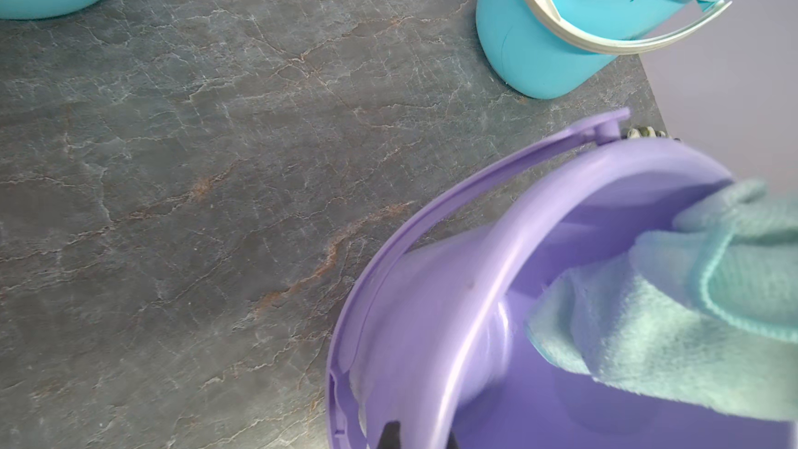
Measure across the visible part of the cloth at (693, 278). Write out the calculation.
Real size ≈ 7.0 cm
Edges: (684, 402), (699, 202)
Size in pixels = √((699 - 684)² + (402 - 202)²) = 201 px
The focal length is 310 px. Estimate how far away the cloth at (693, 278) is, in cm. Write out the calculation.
Depth = focal length · real size / size in pixels = 310 · 7.0 / 201 = 10.8 cm
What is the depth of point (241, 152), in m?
0.267
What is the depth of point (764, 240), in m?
0.089
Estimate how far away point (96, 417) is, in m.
0.205
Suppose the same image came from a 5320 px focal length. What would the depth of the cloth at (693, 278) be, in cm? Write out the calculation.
Depth = focal length · real size / size in pixels = 5320 · 7.0 / 201 = 185.3 cm
